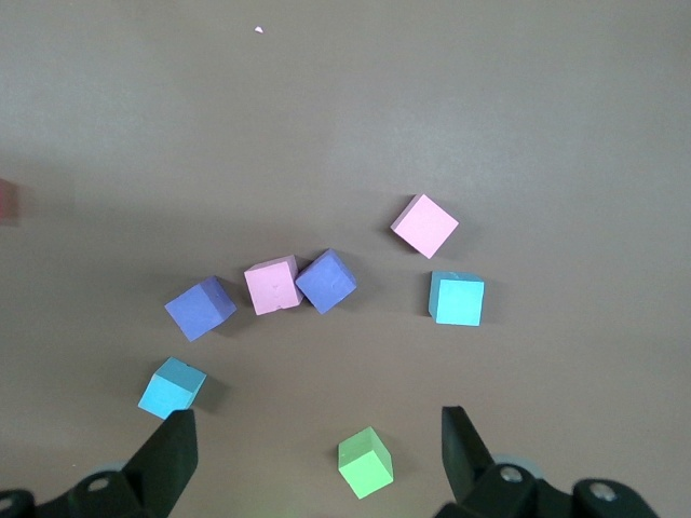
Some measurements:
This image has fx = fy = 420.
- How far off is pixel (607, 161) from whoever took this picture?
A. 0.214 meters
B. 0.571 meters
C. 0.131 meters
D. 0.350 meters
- B
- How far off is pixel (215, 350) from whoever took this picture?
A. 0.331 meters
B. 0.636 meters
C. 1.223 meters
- B
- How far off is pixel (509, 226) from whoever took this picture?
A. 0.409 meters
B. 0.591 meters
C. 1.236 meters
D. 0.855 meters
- B
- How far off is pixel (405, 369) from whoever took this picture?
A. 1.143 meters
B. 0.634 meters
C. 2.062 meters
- B
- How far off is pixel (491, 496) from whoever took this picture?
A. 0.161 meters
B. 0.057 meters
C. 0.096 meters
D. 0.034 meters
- C
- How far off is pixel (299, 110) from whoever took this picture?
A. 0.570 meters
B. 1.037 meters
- A
